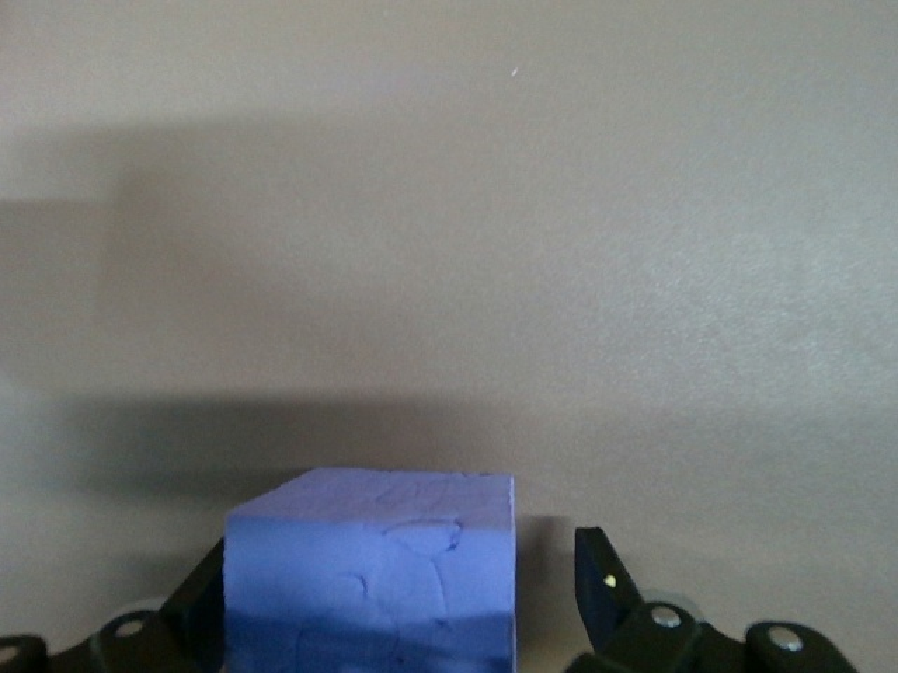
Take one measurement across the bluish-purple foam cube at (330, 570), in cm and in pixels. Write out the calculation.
Actual size: about 5.6 cm
Endpoints: (225, 570), (514, 570)
Size in pixels = 514 - 225 = 289 px
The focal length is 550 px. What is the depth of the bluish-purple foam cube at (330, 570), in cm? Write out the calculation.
Depth = focal length * actual size / size in pixels = 550 * 5.6 / 289 = 10.7 cm
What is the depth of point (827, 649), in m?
0.093
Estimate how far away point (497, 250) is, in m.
0.172
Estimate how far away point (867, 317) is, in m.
0.159
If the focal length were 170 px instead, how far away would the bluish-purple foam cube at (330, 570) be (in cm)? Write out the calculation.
Depth = focal length * actual size / size in pixels = 170 * 5.6 / 289 = 3.3 cm
